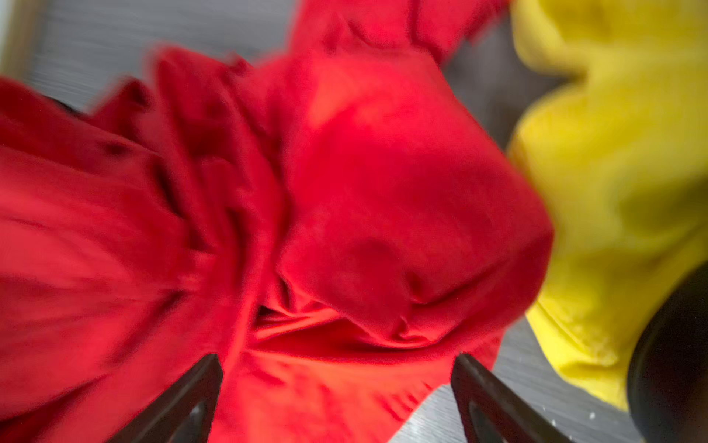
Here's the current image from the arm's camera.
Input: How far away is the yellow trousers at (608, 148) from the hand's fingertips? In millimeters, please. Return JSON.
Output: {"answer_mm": 150}
